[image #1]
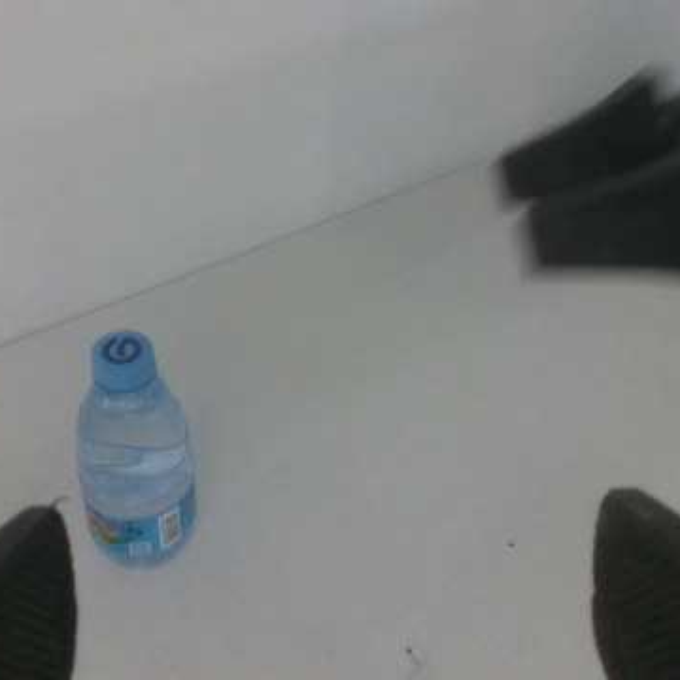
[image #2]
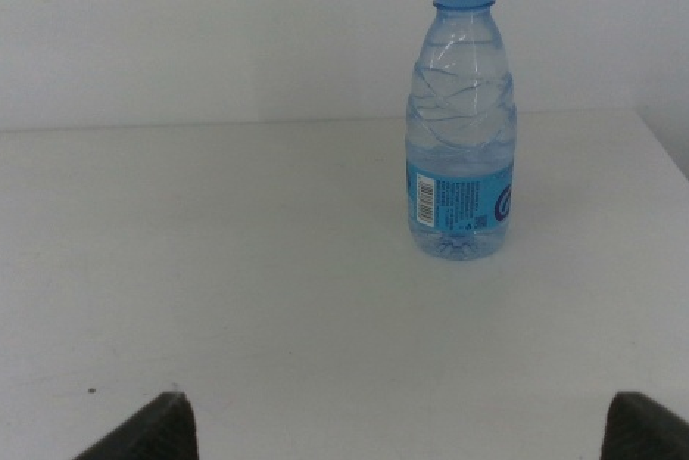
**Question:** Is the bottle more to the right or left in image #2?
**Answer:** Right.

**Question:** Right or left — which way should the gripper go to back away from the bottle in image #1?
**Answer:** Right.

